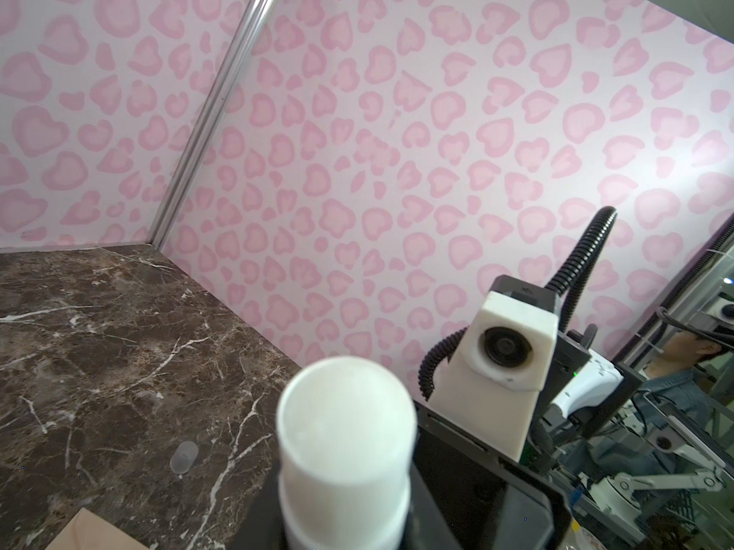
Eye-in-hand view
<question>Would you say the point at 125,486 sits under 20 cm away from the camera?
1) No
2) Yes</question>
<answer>1</answer>
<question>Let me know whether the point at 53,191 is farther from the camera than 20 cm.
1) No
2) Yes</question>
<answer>2</answer>
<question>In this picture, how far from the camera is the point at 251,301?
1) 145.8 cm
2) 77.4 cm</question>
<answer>2</answer>
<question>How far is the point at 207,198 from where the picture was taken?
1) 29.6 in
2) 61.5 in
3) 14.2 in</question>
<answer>1</answer>
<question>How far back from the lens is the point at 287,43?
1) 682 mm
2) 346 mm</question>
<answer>1</answer>
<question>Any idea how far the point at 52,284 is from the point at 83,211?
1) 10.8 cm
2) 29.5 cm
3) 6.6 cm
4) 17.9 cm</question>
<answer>4</answer>
